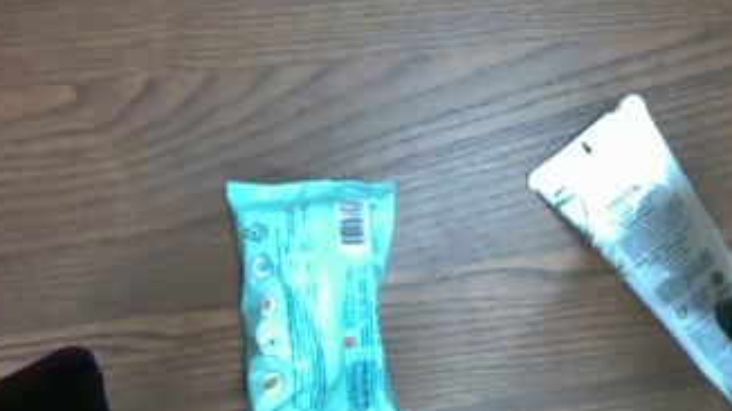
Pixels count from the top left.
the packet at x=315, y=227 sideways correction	left by 0.081 m
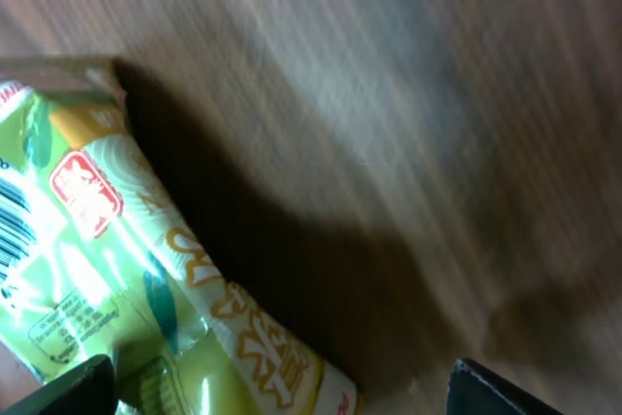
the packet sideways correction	left by 0.056 m
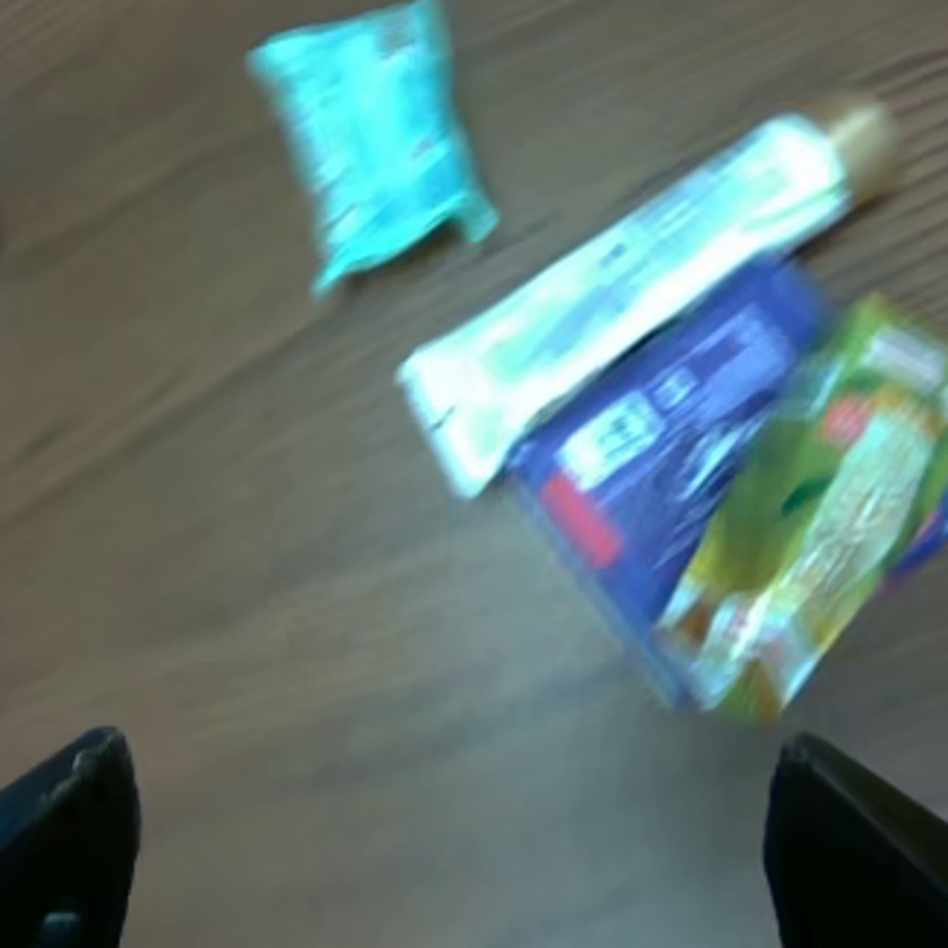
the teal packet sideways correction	left by 0.044 m
